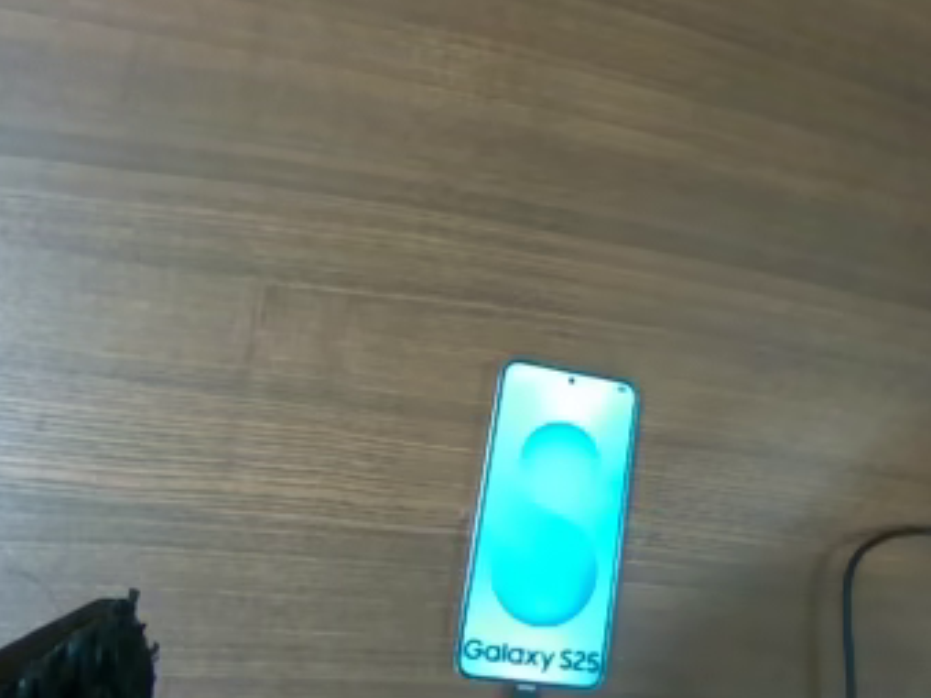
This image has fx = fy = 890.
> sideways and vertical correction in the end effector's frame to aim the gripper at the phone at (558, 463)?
left 1.1 cm, down 16.8 cm
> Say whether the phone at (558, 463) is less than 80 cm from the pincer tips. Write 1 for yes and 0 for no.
1
